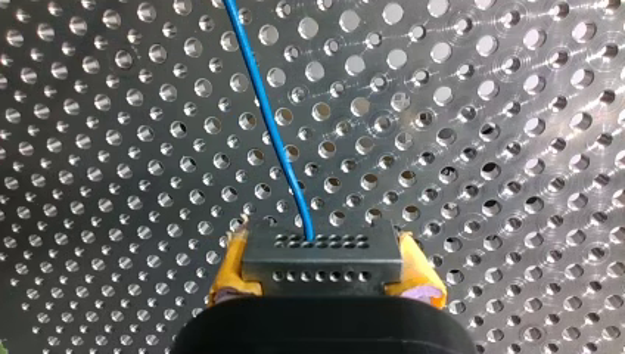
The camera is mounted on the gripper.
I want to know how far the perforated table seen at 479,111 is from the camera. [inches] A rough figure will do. 8 in
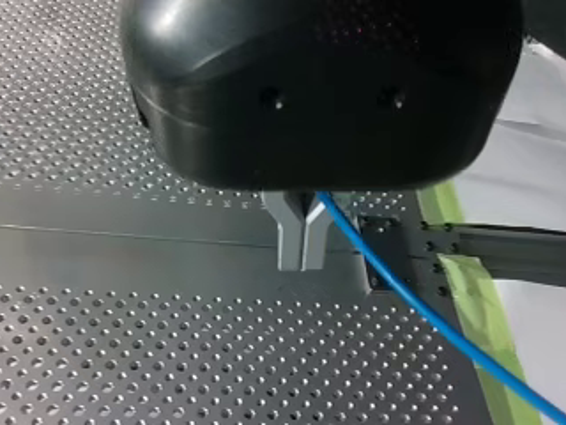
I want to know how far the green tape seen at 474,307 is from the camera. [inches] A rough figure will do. 23 in
